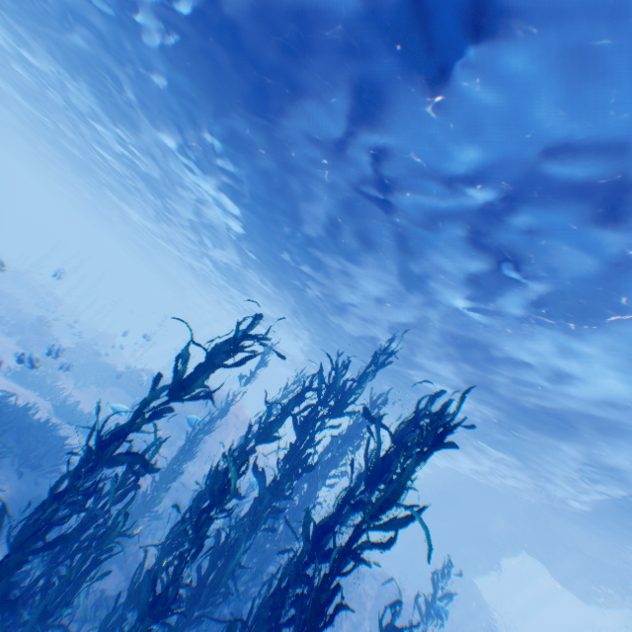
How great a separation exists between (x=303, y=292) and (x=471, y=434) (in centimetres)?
1417

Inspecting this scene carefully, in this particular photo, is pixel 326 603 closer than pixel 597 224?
Yes

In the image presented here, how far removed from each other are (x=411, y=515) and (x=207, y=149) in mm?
14067

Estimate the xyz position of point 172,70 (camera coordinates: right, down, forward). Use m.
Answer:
(-4.73, -8.08, 10.40)

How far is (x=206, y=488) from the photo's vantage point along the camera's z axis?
16.5 feet

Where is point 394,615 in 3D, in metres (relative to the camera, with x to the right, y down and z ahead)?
(1.47, 5.61, 5.91)

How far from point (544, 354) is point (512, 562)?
3924cm

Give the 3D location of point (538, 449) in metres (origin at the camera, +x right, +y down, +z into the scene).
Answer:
(11.33, 6.81, 16.08)

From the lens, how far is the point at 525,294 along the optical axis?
342 inches

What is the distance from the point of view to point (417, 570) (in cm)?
2716

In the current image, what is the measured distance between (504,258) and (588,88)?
3.97 m

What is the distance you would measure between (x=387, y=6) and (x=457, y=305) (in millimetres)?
8230

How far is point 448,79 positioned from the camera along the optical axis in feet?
19.1

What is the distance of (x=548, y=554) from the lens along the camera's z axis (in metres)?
24.4

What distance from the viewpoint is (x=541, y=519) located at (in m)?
24.3

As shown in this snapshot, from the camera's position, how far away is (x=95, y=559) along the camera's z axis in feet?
16.1

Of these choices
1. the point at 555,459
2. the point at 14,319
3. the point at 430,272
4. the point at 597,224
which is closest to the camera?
the point at 597,224

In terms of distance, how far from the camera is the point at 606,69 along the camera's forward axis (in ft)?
14.9

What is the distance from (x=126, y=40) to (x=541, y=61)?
12.6m

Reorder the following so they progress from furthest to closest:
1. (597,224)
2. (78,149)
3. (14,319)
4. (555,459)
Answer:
(78,149) → (14,319) → (555,459) → (597,224)

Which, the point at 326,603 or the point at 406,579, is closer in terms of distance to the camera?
the point at 326,603

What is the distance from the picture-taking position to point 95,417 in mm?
17219
